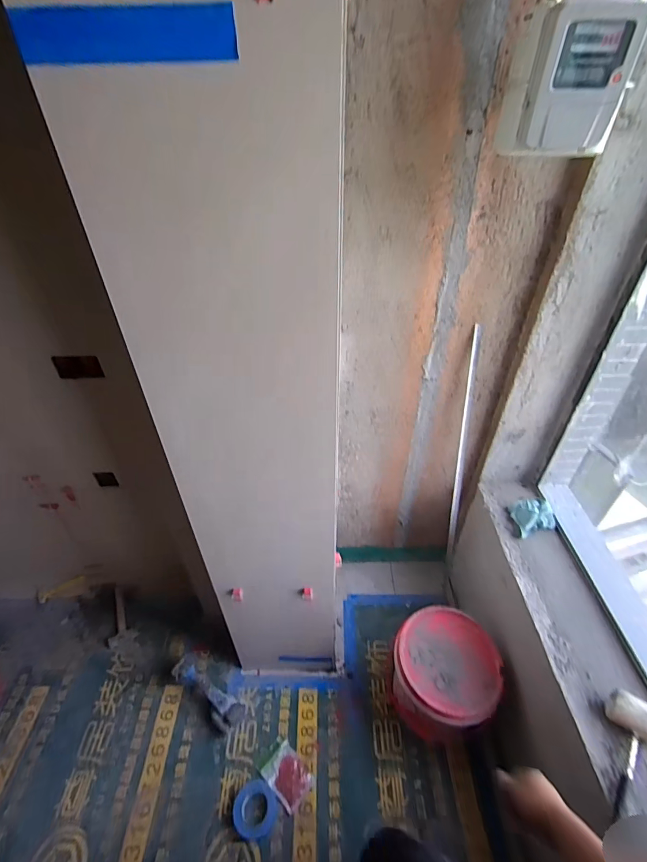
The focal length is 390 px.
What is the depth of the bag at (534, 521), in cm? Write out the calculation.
Endpoints: (510, 522), (552, 509)
Physical size ~ 14.6 cm
Size in the image = sqrt((552 - 510)**2 + (522 - 509)**2) = 44 px
Depth = focal length * physical size / size in the image = 390 * 14.6 / 44 = 129.4 cm
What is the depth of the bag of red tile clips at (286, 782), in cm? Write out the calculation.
Endpoints: (279, 740), (290, 814)
Physical size ~ 23.4 cm
Size in the image = sqrt((290 - 279)**2 + (814 - 740)**2) = 75 px
Depth = focal length * physical size / size in the image = 390 * 23.4 / 75 = 121.7 cm
